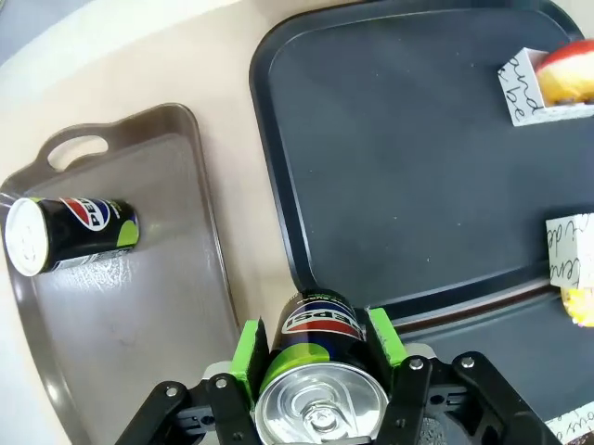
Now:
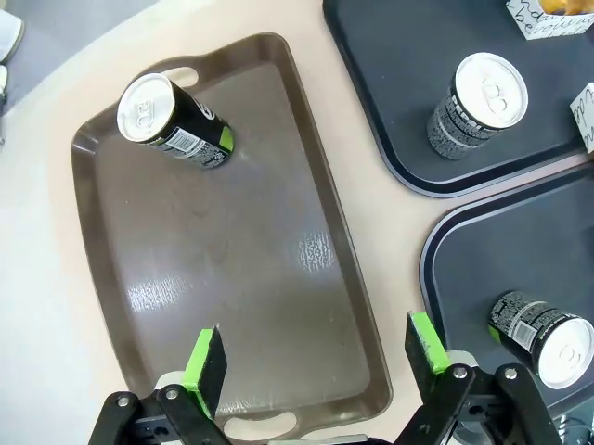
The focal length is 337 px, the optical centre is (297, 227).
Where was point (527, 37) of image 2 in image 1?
[515, 123]
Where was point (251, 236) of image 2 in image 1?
[158, 329]
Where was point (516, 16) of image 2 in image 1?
[507, 92]
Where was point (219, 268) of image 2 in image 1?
[131, 350]
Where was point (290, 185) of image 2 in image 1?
[194, 288]
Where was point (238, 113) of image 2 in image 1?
[146, 196]
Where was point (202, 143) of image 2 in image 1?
[94, 255]
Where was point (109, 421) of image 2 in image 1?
on the gripper
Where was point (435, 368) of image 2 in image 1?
on the gripper
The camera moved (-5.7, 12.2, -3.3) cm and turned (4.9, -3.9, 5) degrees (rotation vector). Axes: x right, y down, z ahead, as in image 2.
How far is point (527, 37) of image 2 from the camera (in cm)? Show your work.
Same point in image 1: (515, 123)
Lens distortion: too large to triangulate
Estimated depth ≈ 26.2 cm
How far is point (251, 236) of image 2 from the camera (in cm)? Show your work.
Same point in image 1: (158, 329)
Lens distortion: too large to triangulate
Estimated depth ≈ 31.9 cm
